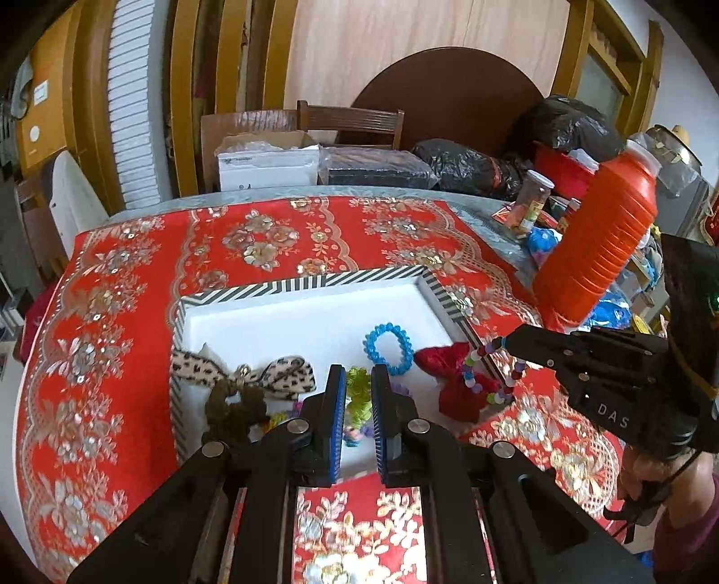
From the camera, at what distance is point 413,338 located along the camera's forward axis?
334 mm

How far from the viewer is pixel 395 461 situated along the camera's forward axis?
69 mm

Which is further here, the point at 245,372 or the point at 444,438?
the point at 245,372

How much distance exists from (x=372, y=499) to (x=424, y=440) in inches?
7.41

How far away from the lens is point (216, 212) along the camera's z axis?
0.455 metres

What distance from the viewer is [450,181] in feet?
2.632

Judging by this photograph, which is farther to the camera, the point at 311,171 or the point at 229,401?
the point at 311,171

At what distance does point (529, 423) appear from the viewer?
270mm

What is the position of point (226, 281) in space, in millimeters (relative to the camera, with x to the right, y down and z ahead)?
(-185, -28, 353)

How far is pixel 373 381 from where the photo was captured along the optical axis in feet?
0.353

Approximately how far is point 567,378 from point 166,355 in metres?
0.368

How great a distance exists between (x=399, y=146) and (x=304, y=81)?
46.6 cm

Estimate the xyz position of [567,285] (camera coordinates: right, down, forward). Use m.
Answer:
(0.325, -0.026, 0.344)

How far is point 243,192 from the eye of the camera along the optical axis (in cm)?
53.2

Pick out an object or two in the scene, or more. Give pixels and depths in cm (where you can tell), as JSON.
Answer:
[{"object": "pastel bead bracelet", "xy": [487, 379]}, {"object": "leopard bow", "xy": [287, 374], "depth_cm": 24.6}, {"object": "tall orange thermos", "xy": [597, 242]}, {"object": "blue bead bracelet", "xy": [388, 343]}, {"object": "brown scrunchie", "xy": [233, 404], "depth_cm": 21.5}, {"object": "red bow", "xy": [450, 372], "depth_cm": 28.8}]

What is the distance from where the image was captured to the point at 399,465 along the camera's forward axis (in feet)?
0.222

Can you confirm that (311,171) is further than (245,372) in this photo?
Yes

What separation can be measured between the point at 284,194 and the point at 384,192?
24.1cm
